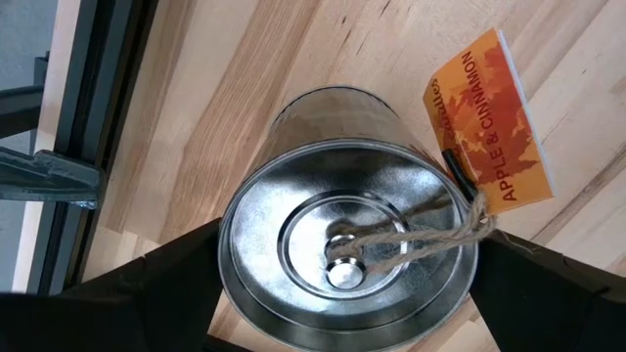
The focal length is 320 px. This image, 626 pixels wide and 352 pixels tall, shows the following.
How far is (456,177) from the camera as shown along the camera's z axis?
0.09m

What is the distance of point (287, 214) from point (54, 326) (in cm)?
5.5

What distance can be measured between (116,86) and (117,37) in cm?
2.3

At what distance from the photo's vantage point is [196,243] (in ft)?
0.28

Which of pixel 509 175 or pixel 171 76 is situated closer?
pixel 509 175

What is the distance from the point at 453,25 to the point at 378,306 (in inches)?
5.08

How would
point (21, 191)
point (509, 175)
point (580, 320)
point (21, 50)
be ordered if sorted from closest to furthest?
point (580, 320) → point (509, 175) → point (21, 191) → point (21, 50)

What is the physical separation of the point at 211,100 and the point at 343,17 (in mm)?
77

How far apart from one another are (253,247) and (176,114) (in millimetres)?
107

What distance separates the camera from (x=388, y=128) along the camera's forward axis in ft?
0.33

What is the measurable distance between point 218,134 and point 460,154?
12.4cm

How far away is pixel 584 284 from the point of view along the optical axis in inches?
2.38

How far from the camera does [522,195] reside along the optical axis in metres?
0.08

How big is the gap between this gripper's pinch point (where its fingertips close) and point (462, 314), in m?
0.16

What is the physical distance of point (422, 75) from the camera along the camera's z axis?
0.16m

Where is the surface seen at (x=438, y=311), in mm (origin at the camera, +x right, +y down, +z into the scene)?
(38, 41, 97)

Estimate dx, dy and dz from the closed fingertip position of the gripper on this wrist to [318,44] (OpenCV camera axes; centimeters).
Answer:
(-0.9, -8.4, 4.2)

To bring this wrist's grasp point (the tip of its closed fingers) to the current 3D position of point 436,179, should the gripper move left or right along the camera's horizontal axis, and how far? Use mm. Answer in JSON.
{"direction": "right", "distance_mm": 22}

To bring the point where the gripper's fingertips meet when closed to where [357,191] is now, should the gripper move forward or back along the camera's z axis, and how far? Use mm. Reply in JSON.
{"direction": "back", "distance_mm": 23}

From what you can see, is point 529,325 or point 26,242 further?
point 26,242

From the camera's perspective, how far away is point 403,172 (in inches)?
3.30

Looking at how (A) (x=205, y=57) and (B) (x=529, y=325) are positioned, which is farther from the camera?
(A) (x=205, y=57)

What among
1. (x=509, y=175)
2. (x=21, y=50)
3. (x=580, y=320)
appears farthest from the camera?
(x=21, y=50)

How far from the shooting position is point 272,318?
102mm

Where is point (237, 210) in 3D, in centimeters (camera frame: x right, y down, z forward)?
(-2.2, 0.9, 8.9)

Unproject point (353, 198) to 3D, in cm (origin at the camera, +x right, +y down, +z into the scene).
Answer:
(1.0, 0.5, 8.6)

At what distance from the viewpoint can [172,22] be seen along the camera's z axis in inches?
5.87
